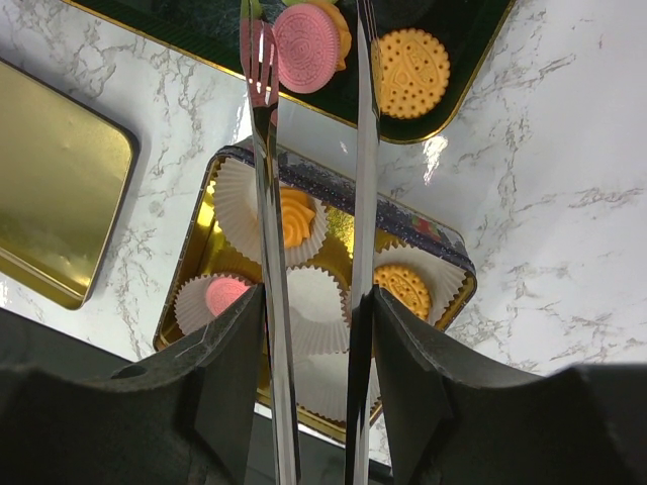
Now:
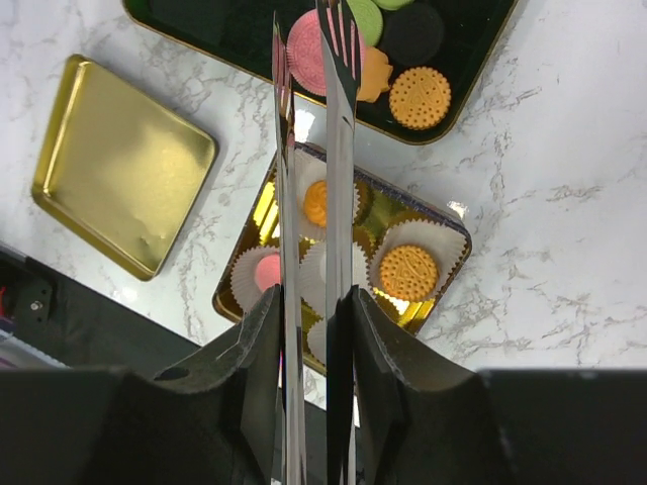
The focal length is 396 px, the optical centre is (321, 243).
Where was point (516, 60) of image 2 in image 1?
[543, 14]
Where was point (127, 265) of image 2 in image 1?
[48, 288]
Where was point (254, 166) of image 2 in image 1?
[189, 166]
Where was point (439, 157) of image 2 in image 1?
[431, 152]
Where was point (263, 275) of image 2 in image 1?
[215, 300]
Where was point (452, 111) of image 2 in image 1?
[453, 93]
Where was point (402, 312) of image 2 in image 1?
hidden
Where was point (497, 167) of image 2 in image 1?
[508, 165]
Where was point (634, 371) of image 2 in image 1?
on the gripper
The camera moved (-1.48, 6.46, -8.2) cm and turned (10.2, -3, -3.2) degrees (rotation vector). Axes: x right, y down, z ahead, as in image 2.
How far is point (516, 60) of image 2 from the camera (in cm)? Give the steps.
Match in image 1: (543, 14)
Lens distortion: small
Corrected for the turn = (543, 14) rotated by (-10.2, 3, 3.2) degrees = (562, 107)
Disparity in y = 107 - 60 = 47 px
Pixels from centre = 107 - 243 = -136 px
Depth = (focal length * move down - pixels from centre * move ahead) / disparity = (396 * 6.46 - (-136) * (-8.2)) / 47 = (2558.16 - 1115.2) / 47 = 1442.96 / 47 = 30.7 cm
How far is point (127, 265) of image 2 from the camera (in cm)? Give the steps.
Match in image 1: (48, 288)
Lens distortion: small
Corrected for the turn = (48, 288) rotated by (-10.2, 3, 3.2) degrees = (65, 344)
Disparity in y = 344 - 265 = 79 px
Pixels from centre = 344 - 243 = 101 px
Depth = (focal length * move down - pixels from centre * move ahead) / disparity = (396 * 6.46 - 101 * (-8.2)) / 79 = (2558.16 - (-828.2)) / 79 = 3386.36 / 79 = 42.9 cm
